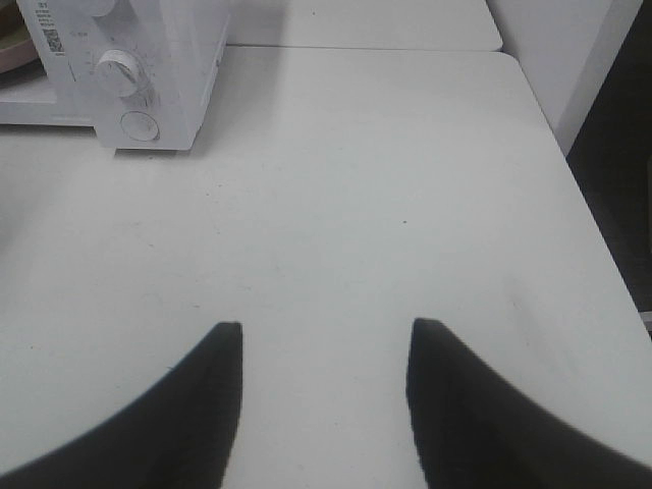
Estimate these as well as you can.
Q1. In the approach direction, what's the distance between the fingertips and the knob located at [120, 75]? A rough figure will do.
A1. Something like 36 cm.

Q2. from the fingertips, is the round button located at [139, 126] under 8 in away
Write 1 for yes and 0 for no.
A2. 0

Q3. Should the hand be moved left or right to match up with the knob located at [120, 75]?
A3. Pretty sure it's left.

